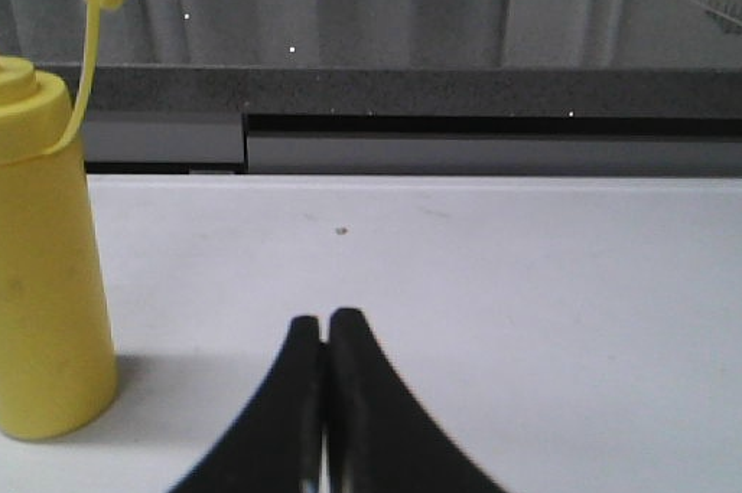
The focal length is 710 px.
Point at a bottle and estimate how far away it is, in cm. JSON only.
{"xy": [18, 261], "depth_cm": 29.8}
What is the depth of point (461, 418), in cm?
34.9
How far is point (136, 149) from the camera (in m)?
0.604
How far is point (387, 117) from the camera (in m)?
0.595
